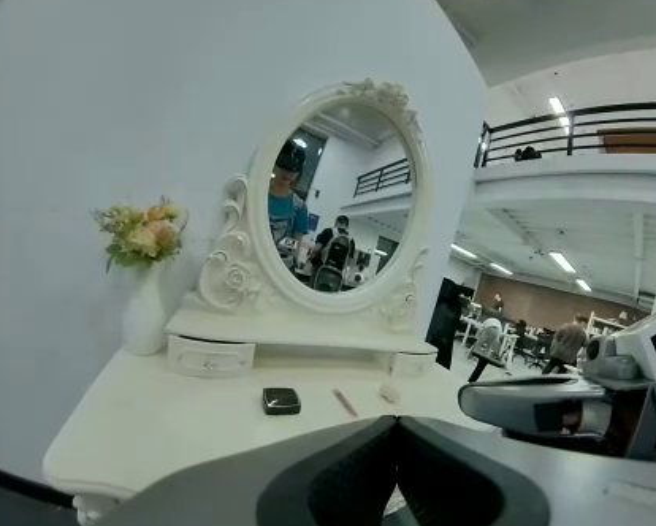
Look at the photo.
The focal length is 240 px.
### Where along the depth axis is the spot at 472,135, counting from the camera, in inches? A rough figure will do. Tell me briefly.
The estimated depth of the spot at 472,135 from the camera is 34 in.

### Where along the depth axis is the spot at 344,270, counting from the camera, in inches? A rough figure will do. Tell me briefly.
The estimated depth of the spot at 344,270 from the camera is 29 in.

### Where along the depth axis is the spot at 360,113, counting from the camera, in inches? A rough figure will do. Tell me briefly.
The estimated depth of the spot at 360,113 from the camera is 26 in.

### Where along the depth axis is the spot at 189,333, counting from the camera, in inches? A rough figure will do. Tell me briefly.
The estimated depth of the spot at 189,333 from the camera is 18 in.

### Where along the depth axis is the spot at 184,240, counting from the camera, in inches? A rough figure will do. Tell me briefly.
The estimated depth of the spot at 184,240 from the camera is 23 in.

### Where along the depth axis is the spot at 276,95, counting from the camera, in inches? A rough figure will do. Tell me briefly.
The estimated depth of the spot at 276,95 from the camera is 23 in.

